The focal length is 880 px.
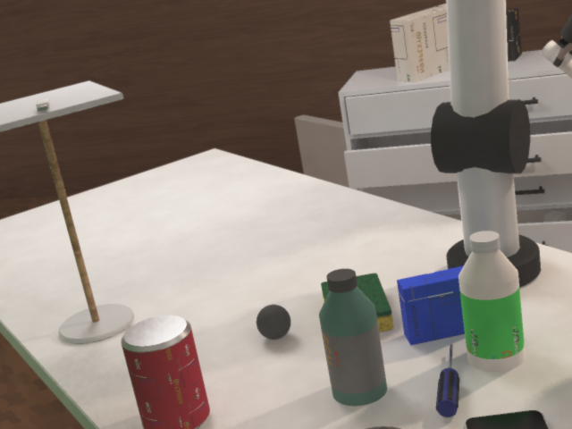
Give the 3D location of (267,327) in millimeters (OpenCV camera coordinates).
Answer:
(-22, 136, 1065)

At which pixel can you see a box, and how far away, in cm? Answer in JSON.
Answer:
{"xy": [431, 306], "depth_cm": 100.5}

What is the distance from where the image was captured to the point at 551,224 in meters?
2.208

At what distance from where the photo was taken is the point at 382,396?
92.7 centimetres

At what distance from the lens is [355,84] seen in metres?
2.385

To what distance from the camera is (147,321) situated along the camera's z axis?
0.938 m

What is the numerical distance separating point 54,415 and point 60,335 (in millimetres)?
1093

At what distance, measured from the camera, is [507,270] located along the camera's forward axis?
2.988 feet

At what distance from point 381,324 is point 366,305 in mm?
163

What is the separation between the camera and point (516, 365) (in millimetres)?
939

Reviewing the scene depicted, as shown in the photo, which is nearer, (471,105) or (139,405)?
(139,405)

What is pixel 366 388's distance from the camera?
2.997 ft

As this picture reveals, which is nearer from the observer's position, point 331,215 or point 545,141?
point 331,215

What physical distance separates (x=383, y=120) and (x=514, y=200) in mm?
1225

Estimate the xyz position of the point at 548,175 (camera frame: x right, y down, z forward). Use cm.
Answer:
(66.3, -9.8, 225.0)

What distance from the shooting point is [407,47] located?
226.1cm

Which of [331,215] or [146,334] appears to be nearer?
[146,334]

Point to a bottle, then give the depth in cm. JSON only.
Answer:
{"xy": [351, 341], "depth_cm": 89.4}

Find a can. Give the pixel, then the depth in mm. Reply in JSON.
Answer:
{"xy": [165, 374], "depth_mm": 891}

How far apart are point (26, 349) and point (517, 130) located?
2.279 feet

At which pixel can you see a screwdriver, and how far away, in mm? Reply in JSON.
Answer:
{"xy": [448, 390], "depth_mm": 883}
